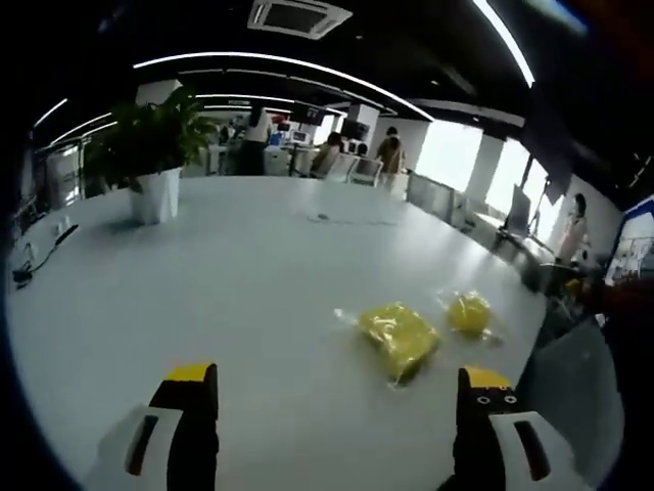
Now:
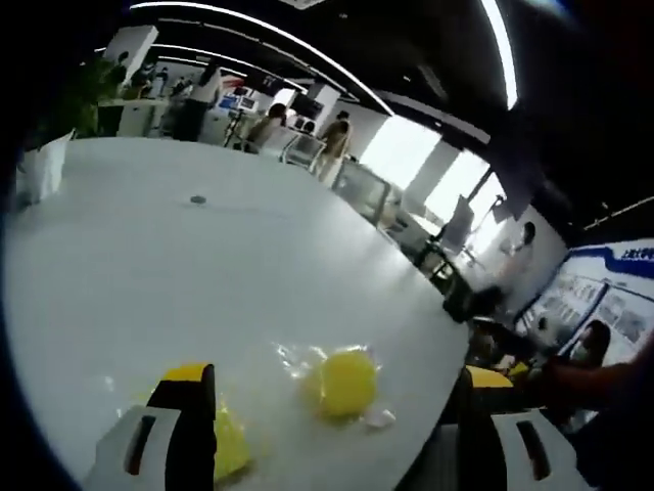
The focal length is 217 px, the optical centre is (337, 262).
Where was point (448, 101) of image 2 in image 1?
[477, 95]
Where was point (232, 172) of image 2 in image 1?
[343, 195]
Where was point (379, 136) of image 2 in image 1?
[427, 144]
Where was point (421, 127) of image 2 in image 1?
[462, 125]
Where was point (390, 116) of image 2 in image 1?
[431, 121]
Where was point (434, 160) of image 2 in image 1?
[483, 155]
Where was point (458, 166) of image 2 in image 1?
[505, 156]
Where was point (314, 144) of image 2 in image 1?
[372, 165]
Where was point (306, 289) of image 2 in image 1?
[430, 264]
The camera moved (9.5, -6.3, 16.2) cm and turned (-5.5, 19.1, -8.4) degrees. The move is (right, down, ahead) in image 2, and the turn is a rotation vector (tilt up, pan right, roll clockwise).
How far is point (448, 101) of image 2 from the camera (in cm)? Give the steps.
Match in image 1: (477, 95)
Lens distortion: too large to triangulate
Depth by eye ≈ 212.9 cm
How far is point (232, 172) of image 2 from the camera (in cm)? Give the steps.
Match in image 1: (343, 195)
Lens distortion: too large to triangulate
Depth by eye ≈ 45.1 cm
